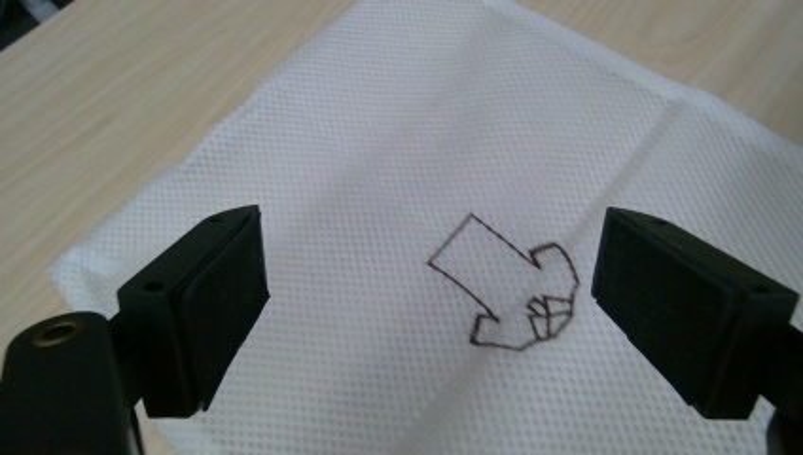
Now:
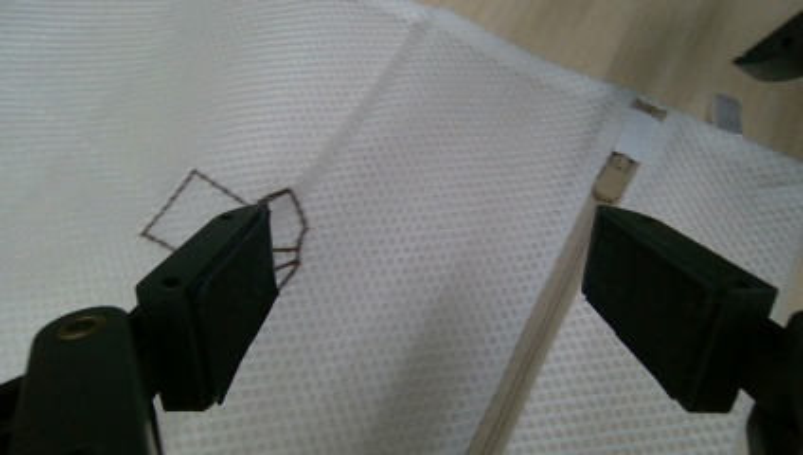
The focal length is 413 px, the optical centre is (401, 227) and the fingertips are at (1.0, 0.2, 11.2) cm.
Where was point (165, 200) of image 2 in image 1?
[446, 235]
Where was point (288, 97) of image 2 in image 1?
[554, 159]
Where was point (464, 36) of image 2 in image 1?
[723, 120]
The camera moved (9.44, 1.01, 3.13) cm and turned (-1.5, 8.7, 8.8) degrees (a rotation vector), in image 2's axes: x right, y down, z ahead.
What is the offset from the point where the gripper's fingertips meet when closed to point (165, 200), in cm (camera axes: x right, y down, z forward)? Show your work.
In image 1: (446, 235)
Lens distortion: small
With the camera's turn undone = (446, 235) rotated by (1.5, -8.7, -8.8) degrees = (383, 222)
Disparity in x = 383 - 165 = 218 px
Pixels from centre = 383 - 401 = -18 px
Depth = (focal length * move right - pixels from centre * move ahead) / disparity = (413 * 9.44 - (-18) * 3.13) / 218 = (3898.72 - (-56.34)) / 218 = 3955.06 / 218 = 18.1 cm
Right of the camera = (x - centre x) * depth / focal length = (165 - 401) * 18.1 / 413 = -10.3 cm
Down from the camera = (y - centre y) * depth / focal length = (200 - 227) * 18.1 / 413 = -1.2 cm
Offset = (right, down, depth) - fingertips = (-10.3, -1.2, 18.1) - (1.0, 0.2, 11.2) = (-11.3, -1.4, 6.9) cm
Between the fingers? no
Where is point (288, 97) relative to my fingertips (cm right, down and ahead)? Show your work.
In image 1: (554, 159)
Lens distortion: small
With the camera's turn undone = (554, 159) rotated by (1.5, -8.7, -8.8) degrees = (474, 134)
Disparity in x = 474 - 288 = 186 px
Pixels from centre = 474 - 401 = 73 px
Depth = (focal length * move right - pixels from centre * move ahead) / disparity = (413 * 9.44 - 73 * 3.13) / 186 = (3898.72 - 228.49) / 186 = 3670.23 / 186 = 19.7 cm
Right of the camera = (x - centre x) * depth / focal length = (288 - 401) * 19.7 / 413 = -5.4 cm
Down from the camera = (y - centre y) * depth / focal length = (97 - 227) * 19.7 / 413 = -6.2 cm
Offset = (right, down, depth) - fingertips = (-5.4, -6.2, 19.7) - (1.0, 0.2, 11.2) = (-6.4, -6.4, 8.5) cm
Between the fingers? no
